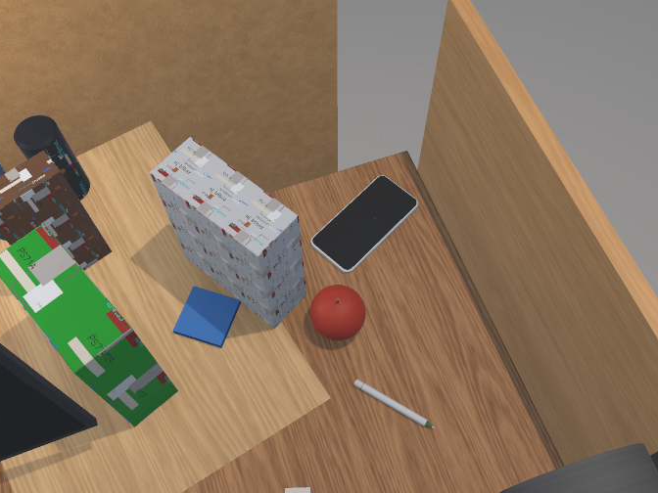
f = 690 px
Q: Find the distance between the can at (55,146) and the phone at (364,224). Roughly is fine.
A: 40 centimetres
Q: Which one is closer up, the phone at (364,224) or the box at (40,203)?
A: the box
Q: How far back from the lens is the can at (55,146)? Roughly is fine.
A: 85 centimetres
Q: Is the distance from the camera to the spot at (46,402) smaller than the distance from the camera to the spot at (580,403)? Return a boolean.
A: true
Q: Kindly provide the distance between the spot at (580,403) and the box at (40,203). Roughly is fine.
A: 63 centimetres
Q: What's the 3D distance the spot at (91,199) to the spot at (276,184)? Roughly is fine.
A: 63 centimetres
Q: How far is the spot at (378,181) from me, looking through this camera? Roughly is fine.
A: 95 centimetres
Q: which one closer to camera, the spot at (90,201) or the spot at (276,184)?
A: the spot at (90,201)
